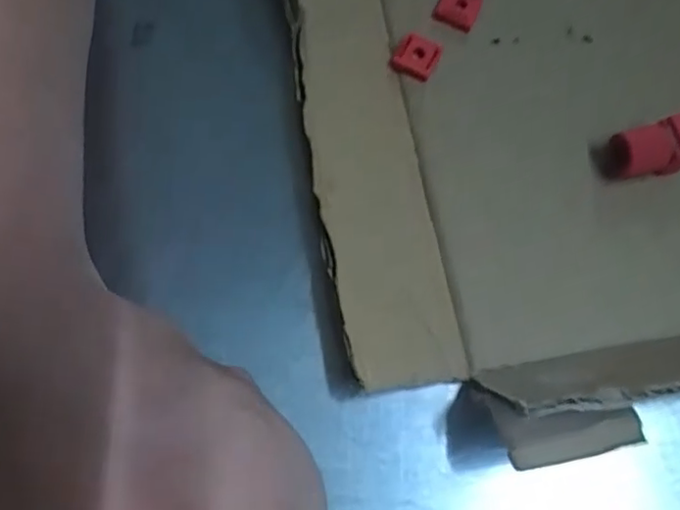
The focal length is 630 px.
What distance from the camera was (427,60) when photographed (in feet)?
0.66

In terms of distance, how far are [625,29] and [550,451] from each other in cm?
15.7

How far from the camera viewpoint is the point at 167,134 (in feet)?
0.97

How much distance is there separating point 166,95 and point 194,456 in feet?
0.65

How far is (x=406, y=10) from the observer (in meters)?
0.21

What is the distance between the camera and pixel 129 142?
1.002ft

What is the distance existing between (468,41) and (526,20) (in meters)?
0.02

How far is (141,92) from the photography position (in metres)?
0.27

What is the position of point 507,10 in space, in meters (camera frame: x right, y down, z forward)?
(0.056, -0.083, 0.213)

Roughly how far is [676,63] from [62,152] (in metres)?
0.22

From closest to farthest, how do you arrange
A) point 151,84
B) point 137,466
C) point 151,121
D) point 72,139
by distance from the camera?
1. point 137,466
2. point 72,139
3. point 151,84
4. point 151,121

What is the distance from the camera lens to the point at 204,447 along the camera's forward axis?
4.12 inches

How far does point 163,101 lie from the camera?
27.0cm

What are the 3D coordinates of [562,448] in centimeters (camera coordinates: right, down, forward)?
(5.3, 4.6, 14.9)

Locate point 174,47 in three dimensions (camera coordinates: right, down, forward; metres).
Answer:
(-0.062, -0.078, 0.238)

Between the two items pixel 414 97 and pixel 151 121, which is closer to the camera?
pixel 414 97

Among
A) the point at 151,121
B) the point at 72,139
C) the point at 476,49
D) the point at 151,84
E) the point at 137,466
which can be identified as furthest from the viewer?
the point at 151,121

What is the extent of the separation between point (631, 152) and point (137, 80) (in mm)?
189

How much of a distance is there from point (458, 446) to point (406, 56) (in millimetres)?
122

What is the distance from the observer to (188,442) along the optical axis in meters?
0.10

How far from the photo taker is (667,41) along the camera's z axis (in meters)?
0.23

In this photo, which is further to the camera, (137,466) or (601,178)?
(601,178)
